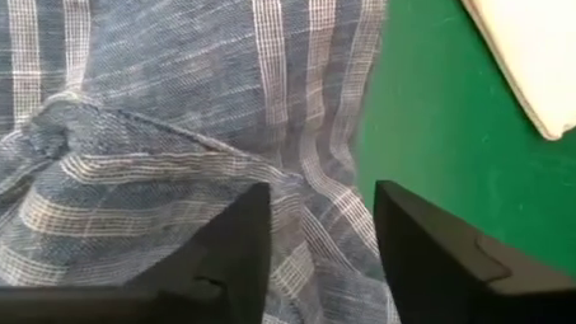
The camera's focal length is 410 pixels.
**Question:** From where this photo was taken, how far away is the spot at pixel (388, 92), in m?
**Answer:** 0.186 m

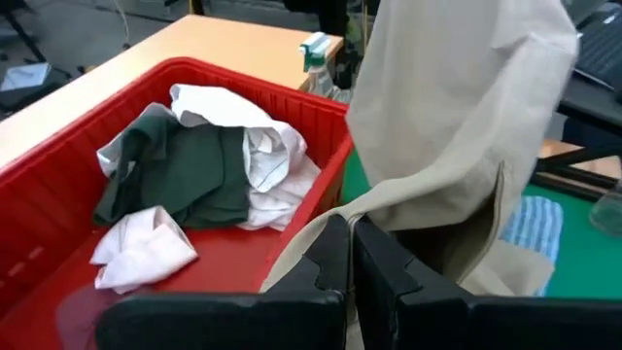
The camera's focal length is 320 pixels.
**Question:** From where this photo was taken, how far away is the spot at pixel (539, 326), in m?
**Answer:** 0.035 m

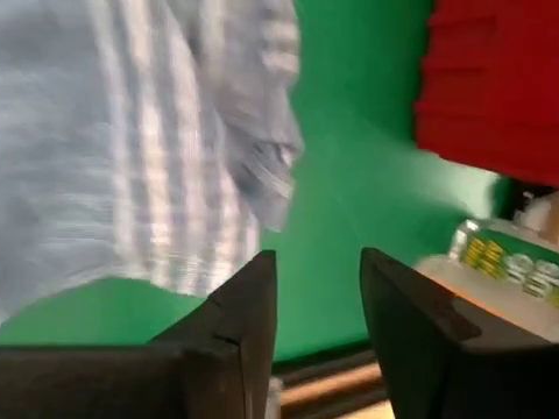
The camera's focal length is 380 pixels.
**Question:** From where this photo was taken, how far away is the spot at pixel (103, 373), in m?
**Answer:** 0.034 m

